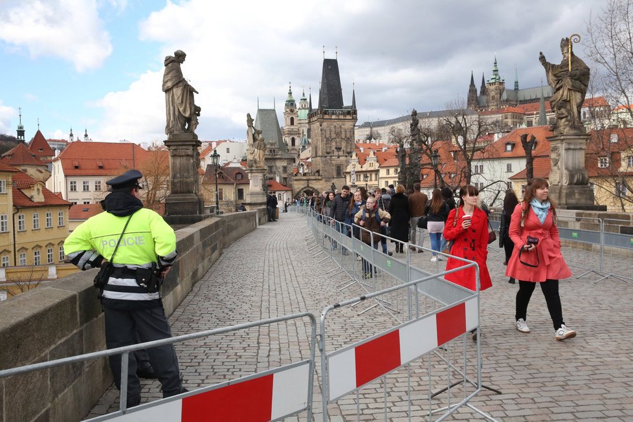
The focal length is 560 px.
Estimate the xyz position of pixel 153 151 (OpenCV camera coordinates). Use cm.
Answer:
(-1764, -642, 6031)

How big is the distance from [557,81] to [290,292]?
1158 cm

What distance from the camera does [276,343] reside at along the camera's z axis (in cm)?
643

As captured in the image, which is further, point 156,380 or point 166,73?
point 166,73

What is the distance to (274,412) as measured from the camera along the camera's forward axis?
3.07 metres

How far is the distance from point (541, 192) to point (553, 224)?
16.9 inches

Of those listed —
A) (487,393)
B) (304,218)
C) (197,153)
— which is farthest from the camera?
(304,218)

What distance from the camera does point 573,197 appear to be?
16.5 m

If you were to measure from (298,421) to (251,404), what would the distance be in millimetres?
1409

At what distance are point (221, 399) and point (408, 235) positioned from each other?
34.6ft

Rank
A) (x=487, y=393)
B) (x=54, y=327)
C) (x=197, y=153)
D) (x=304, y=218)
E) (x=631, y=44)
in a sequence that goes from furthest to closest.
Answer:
(x=304, y=218) > (x=631, y=44) > (x=197, y=153) > (x=487, y=393) > (x=54, y=327)

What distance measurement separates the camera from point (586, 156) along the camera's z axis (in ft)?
91.9

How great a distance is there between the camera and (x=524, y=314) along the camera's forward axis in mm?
6820

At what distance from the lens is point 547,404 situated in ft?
14.8

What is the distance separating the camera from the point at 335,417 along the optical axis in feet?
14.3

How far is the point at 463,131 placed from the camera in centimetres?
3466

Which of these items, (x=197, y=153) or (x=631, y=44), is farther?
(x=631, y=44)

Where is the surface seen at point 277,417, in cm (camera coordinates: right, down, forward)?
(-21, 114, 306)

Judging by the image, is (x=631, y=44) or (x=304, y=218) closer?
(x=631, y=44)

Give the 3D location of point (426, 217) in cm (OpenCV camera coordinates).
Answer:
(256, 16, 1299)

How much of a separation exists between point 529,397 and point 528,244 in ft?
7.10

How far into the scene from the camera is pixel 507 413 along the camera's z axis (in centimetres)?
437

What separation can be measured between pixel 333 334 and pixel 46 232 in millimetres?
57571
